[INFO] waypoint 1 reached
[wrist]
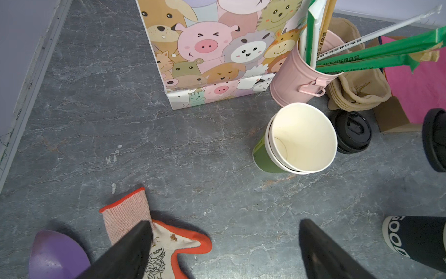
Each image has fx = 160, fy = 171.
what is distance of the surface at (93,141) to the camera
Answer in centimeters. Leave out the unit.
29.4
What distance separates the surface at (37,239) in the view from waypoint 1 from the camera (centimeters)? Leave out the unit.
23.3
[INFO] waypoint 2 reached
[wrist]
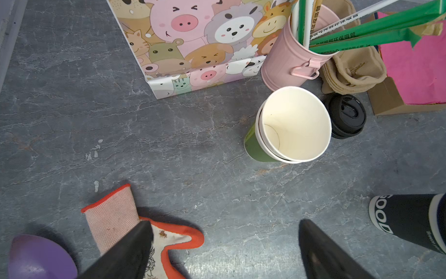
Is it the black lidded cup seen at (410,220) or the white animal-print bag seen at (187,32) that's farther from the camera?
black lidded cup
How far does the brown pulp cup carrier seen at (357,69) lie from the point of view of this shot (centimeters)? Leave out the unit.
33.9
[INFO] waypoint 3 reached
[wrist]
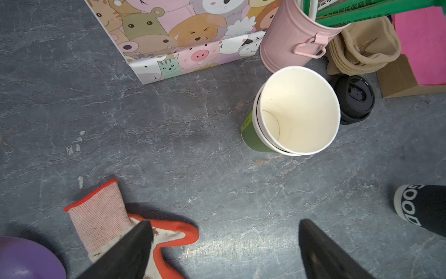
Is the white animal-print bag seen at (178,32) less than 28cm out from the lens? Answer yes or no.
Yes
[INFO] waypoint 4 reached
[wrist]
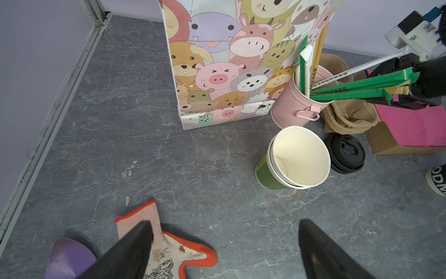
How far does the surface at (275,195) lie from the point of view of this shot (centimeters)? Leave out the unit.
34.2
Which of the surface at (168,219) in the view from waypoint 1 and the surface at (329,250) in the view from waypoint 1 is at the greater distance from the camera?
surface at (168,219) in the view from waypoint 1
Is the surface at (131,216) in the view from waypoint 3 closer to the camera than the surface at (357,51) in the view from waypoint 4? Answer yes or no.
Yes
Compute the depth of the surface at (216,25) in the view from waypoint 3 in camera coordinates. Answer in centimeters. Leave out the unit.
19.4
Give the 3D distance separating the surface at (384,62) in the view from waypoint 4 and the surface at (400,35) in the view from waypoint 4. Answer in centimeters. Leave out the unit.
6.9
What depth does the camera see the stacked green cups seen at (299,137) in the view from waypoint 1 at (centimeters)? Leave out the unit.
27.6
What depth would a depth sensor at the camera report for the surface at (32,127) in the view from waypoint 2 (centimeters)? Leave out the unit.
26.3
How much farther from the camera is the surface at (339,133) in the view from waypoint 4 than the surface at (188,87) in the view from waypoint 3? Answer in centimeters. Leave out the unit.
9.0
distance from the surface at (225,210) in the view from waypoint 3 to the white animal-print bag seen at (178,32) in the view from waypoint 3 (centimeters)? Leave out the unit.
24.2
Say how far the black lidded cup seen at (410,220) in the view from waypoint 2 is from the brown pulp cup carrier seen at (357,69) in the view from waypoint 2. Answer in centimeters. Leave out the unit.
26.7
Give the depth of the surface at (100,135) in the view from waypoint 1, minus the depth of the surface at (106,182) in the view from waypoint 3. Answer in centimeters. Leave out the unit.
5.4
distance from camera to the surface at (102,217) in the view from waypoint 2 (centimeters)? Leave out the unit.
23.5
